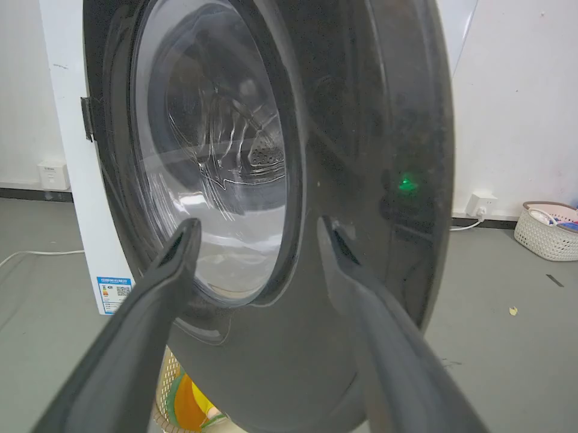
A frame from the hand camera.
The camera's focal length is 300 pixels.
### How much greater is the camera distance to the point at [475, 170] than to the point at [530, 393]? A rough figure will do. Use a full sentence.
How much farther the point at [475, 170] is than the point at [530, 393] from the camera: 0.52 meters.

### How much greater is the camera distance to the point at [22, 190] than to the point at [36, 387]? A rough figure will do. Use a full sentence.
How much farther the point at [22, 190] is than the point at [36, 387] from the camera: 0.51 meters.

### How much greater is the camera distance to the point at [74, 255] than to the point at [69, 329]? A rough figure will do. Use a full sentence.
How much farther the point at [74, 255] is than the point at [69, 329] from the camera: 0.20 meters.

